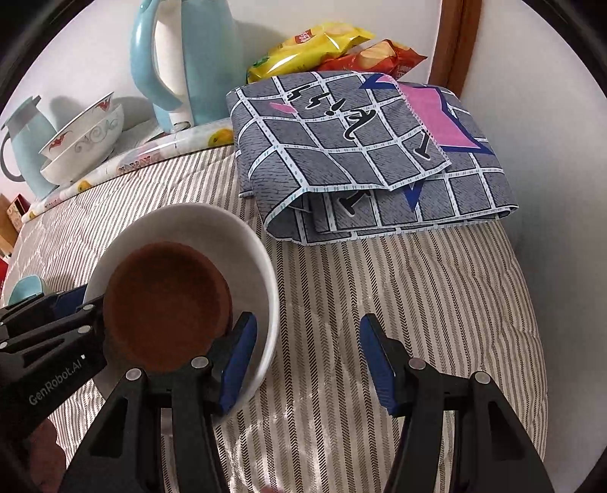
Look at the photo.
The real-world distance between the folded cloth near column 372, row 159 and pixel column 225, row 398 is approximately 188 millimeters.
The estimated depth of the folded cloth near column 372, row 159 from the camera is 176 millimeters.
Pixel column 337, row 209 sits 172 millimeters from the camera.
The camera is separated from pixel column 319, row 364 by 133 millimeters.
